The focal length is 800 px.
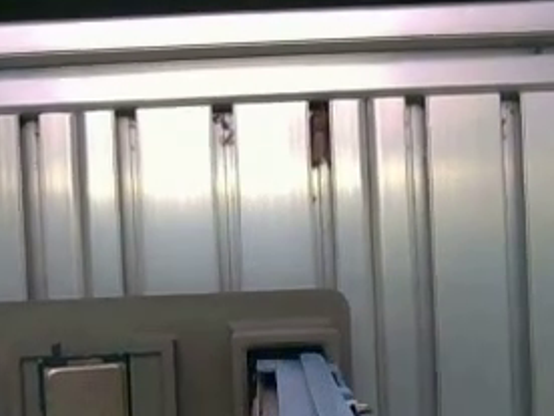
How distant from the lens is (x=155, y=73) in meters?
0.337

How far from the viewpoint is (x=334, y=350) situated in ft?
1.011

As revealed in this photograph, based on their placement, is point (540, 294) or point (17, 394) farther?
point (540, 294)

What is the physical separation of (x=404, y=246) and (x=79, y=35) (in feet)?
0.526

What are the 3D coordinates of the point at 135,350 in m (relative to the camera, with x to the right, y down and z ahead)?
(-0.056, 0.057, 0.311)

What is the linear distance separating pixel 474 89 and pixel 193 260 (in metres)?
0.137

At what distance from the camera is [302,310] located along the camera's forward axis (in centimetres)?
32.2

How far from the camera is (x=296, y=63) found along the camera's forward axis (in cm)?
33.9

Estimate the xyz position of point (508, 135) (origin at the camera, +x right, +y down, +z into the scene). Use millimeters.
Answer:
(98, -30, 343)

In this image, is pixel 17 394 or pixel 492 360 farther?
pixel 492 360

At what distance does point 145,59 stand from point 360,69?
0.293 ft

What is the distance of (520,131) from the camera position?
1.119 feet

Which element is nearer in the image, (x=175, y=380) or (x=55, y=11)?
(x=175, y=380)

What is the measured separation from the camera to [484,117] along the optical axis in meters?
0.339

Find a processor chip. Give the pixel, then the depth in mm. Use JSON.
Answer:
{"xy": [87, 402], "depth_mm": 307}

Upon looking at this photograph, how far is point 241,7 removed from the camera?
47.22 inches

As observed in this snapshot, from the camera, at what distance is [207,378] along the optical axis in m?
0.316
